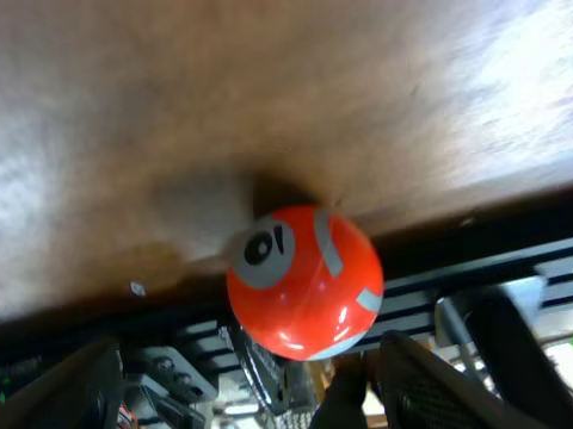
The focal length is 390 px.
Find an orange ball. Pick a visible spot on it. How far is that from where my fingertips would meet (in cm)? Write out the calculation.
Where the fingertips would meet: at (251, 352), depth ≈ 9.5 cm
Orange ball: at (305, 274), depth ≈ 12.4 cm
Forward = object depth - fingertip depth = 12.4 - 9.5 = 2.9 cm
Right of the fingertips ≈ 1.7 cm
Down from the fingertips ≈ -1.5 cm
Straight-line distance = sqrt(forward^2 + right^2 + down^2) = sqrt(2.9^2 + 1.7^2 + (-1.5)^2) = 3.7 cm
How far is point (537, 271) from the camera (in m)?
0.167
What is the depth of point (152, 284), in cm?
19.8
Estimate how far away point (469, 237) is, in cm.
17.2
